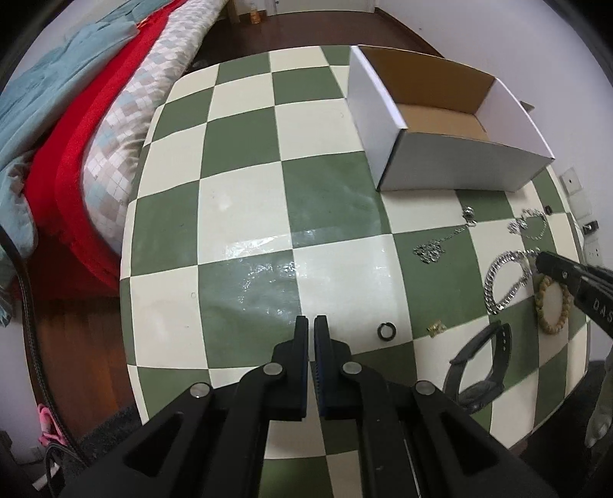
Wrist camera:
Depth of the point at x=334, y=353 from the viewer?
[A] 4.3 cm
[B] 8.9 cm
[C] 18.3 cm
[D] 37.7 cm
[B]

What is the Euclidean distance between the point at x=277, y=321 and the point at x=261, y=381?
[A] 9.0 cm
[B] 14.6 cm
[A]

the depth at the point at x=277, y=321?
[A] 10.4 cm
[B] 15.8 cm
[B]

the point at x=331, y=270 vs the point at x=121, y=147, which is further away
[A] the point at x=121, y=147
[B] the point at x=331, y=270
[A]

Is it the point at x=478, y=197 or the point at x=477, y=318 that's farther from the camera?
[A] the point at x=477, y=318
[B] the point at x=478, y=197
[B]

More than 4 cm between the camera and the point at x=261, y=381?
[A] Yes
[B] No
[A]

Any idea how far the point at x=478, y=197 is from the point at x=334, y=353?
[A] 20.1 cm
[B] 10.8 cm
[A]

